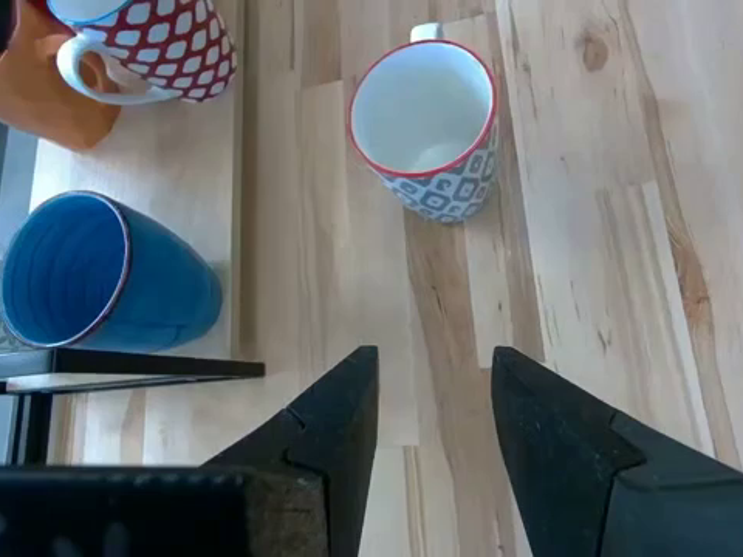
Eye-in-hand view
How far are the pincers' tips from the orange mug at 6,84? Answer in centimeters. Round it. Around 38 cm
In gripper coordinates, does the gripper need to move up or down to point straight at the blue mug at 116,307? Down
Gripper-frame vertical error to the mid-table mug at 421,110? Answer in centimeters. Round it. Up 5 cm
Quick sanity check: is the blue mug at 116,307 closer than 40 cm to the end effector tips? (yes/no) Yes
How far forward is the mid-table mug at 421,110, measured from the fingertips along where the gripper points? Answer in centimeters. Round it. Around 25 cm
